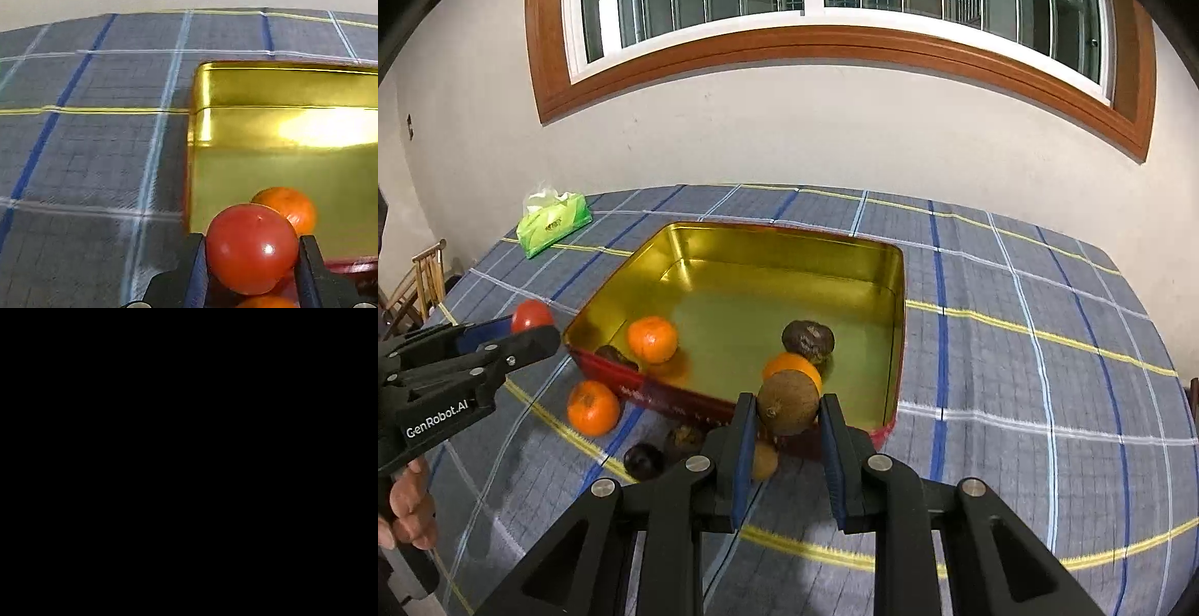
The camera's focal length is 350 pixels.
Input: Quick one: point (21, 254) nearer the lens than point (144, 152)? Answer in JSON.
Output: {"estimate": true}
Input: Quick one: the tomato @ (251, 248) nearer the lens than point (75, 9)? Answer in JSON.
Output: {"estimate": true}
Input: Quick one: point (134, 216) nearer the lens than point (9, 78)? Answer in JSON.
Output: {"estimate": true}
Input: Compute the depth of point (48, 97) in camera coordinates. Report lengths in cm. A rough figure will do. Answer in JSON.
Output: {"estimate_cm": 34}
Input: Checking: how far is point (48, 97) from the tomato @ (251, 248), in cm? A rough figure will do. Answer in JSON.
Output: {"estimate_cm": 30}
